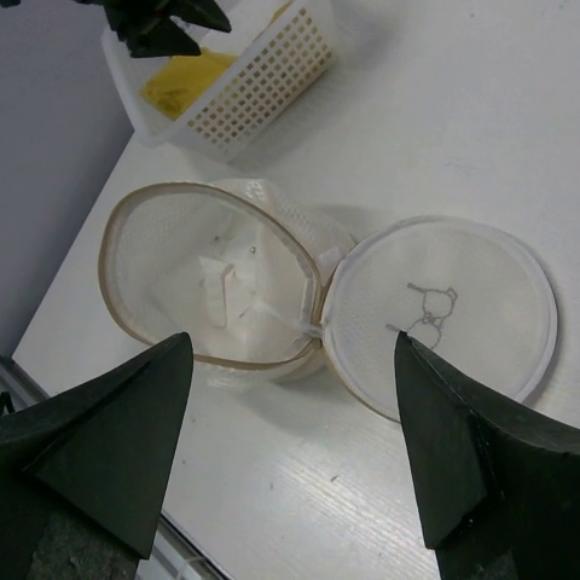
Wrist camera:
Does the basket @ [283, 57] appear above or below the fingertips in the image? above
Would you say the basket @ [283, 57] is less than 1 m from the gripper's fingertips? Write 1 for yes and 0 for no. 1
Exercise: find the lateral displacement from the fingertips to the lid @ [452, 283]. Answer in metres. right 0.11
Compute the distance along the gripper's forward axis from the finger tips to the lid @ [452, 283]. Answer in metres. 0.15
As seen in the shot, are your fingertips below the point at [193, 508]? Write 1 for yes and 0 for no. 0
